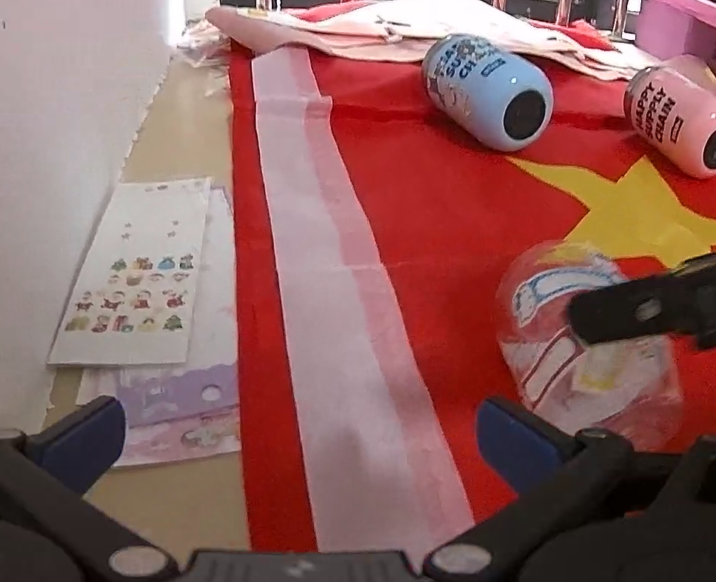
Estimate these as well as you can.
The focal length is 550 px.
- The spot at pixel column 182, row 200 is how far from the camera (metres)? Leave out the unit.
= 0.375
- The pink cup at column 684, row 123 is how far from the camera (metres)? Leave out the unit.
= 0.419
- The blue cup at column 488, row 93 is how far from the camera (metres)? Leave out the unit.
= 0.415
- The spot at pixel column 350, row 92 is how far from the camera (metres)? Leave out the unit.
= 0.532
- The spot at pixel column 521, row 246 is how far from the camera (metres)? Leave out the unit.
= 0.346
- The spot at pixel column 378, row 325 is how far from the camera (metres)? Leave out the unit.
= 0.287
